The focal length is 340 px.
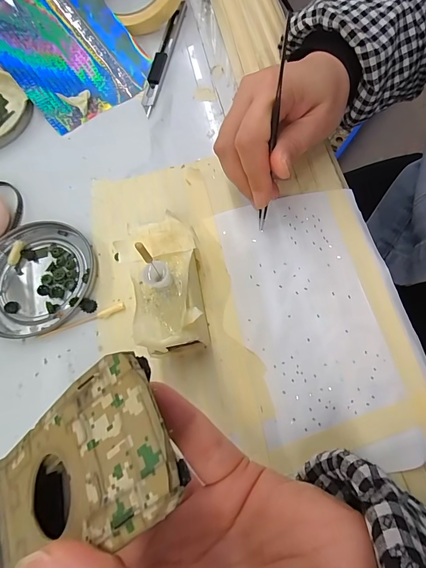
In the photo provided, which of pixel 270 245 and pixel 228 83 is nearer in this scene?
pixel 270 245

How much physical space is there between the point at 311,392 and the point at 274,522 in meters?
0.08

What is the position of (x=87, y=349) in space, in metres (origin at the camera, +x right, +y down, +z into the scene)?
(-0.074, 0.037, 0.250)

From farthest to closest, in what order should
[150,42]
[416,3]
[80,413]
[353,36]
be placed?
[150,42], [416,3], [353,36], [80,413]

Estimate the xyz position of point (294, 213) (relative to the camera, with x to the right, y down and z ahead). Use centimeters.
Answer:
(6.4, -5.6, 23.9)

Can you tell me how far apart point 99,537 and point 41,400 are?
0.15 metres

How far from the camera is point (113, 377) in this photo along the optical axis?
12.4 centimetres

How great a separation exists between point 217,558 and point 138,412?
0.08 m

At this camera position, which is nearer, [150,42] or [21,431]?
[21,431]

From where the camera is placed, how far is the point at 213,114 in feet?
0.90

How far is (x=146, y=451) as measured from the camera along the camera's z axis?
112 mm

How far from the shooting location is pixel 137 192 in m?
0.27

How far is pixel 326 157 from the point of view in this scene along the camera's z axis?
9.57 inches

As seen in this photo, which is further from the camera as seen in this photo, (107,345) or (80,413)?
(107,345)

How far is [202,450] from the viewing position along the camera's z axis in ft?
0.49

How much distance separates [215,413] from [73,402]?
0.369 ft

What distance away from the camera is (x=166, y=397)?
146 mm

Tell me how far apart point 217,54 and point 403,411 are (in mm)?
322

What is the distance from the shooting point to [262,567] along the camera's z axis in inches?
5.35

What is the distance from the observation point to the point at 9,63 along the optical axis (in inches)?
11.85

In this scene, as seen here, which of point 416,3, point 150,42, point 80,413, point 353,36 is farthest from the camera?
point 150,42

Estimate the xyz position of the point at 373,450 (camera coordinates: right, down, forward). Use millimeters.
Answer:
(97, 93, 197)

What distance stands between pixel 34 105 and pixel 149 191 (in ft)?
0.43
